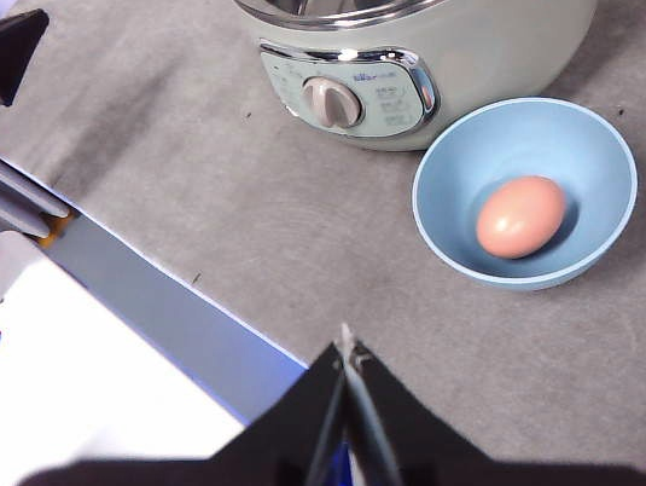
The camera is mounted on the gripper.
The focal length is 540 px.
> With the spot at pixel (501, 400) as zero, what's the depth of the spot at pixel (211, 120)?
approx. 8.0 inches
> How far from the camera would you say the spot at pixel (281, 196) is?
approx. 17.4 inches
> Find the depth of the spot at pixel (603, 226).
approx. 11.9 inches
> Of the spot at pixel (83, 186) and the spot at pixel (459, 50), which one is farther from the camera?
the spot at pixel (83, 186)
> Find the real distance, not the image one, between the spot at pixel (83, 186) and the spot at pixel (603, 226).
approx. 18.0 inches
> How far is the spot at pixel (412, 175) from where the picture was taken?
approx. 15.9 inches
